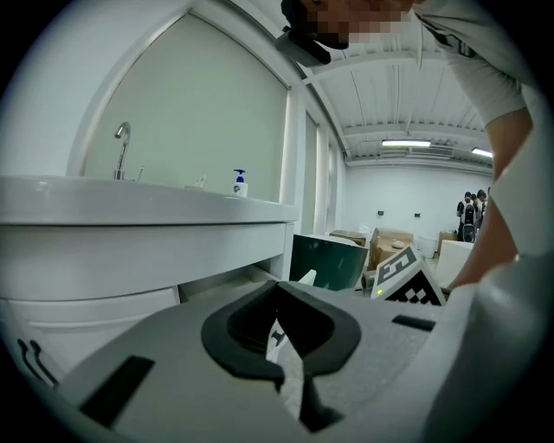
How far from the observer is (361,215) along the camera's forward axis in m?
3.908

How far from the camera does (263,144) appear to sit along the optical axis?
121.6 cm

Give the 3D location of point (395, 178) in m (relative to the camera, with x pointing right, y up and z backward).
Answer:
(3.862, 1.332, -3.272)

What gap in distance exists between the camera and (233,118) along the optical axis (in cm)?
89.1

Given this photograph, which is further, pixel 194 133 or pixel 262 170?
pixel 262 170

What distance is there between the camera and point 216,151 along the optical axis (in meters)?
0.841

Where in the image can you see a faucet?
(121, 147)

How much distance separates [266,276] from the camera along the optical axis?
15.51 inches

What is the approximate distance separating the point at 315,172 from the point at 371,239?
158.6 cm

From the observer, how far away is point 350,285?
551 millimetres

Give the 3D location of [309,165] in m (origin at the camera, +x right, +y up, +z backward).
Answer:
(0.565, 0.933, -2.123)

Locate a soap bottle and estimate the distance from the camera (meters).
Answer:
(239, 182), 0.512 meters

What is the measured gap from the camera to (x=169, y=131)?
0.552 m

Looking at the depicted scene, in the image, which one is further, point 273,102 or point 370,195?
point 370,195

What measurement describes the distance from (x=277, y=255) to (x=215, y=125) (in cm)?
100.9

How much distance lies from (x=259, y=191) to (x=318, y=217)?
1.526 meters

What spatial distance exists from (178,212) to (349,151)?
4.777 m

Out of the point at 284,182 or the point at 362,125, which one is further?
the point at 362,125

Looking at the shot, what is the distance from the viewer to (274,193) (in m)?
1.451
